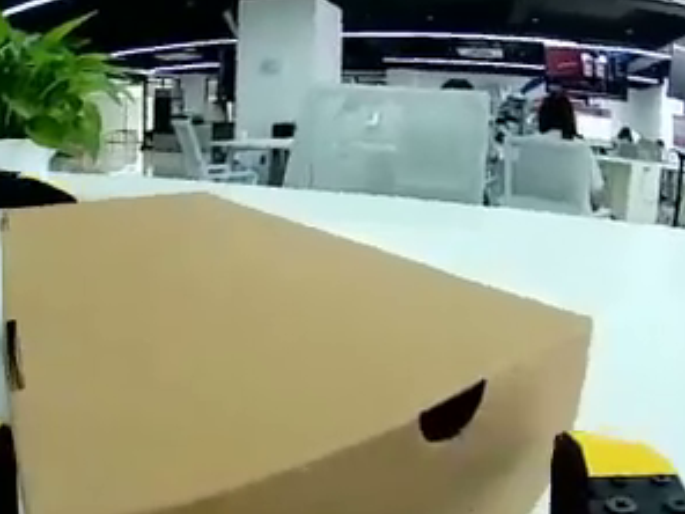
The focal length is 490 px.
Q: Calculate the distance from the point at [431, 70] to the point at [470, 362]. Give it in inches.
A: About 239.6 in
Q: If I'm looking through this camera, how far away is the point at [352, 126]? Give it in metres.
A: About 1.080 m
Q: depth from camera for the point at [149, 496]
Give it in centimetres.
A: About 6.4 cm
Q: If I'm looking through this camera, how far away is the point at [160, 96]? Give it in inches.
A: About 202.1 in
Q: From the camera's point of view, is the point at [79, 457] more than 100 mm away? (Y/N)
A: N
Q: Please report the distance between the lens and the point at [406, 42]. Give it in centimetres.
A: About 564.3 cm
